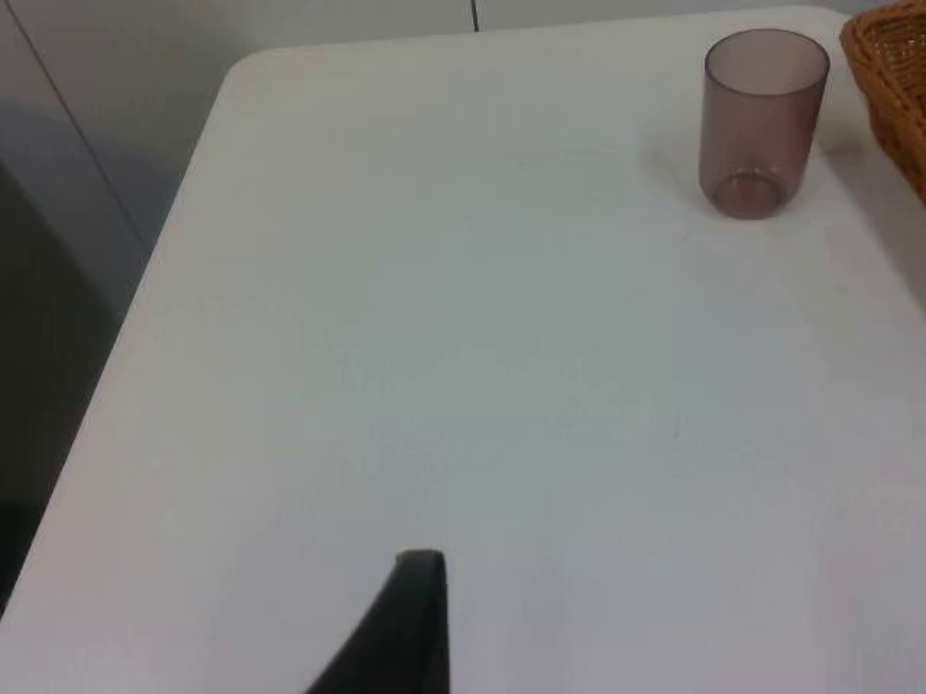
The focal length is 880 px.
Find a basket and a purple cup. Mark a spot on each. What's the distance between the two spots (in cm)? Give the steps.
Basket: at (890, 81), depth ≈ 53.1 cm
Purple cup: at (763, 122), depth ≈ 50.8 cm
Offset across the image ≈ 8.8 cm
Depth offset = 53.1 - 50.8 = 2.3 cm
Total distance = √(offset across the image² + depth offset²) = √(8.8² + 2.3²) = 9.1 cm
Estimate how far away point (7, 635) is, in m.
0.429
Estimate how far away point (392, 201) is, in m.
0.616
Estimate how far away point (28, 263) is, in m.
0.988
